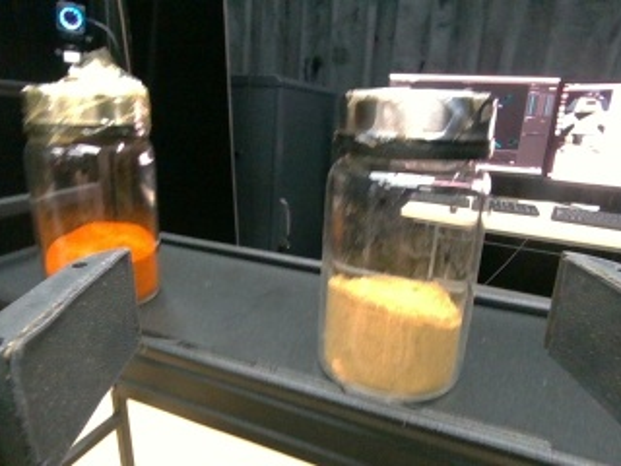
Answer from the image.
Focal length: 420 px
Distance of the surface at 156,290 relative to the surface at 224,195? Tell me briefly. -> Around 120 cm.
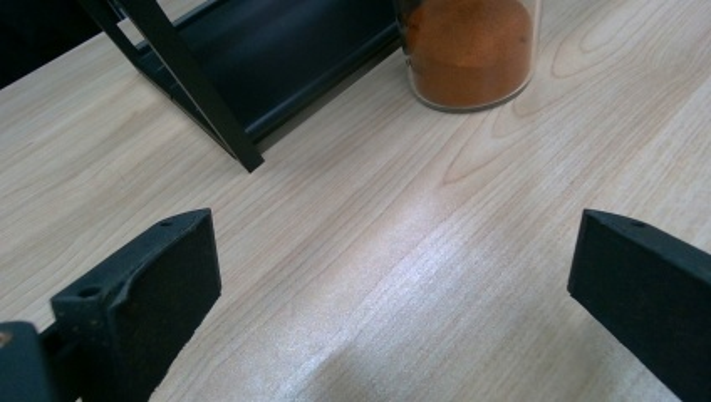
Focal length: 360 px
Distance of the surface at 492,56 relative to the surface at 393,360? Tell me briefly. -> Around 9 cm.
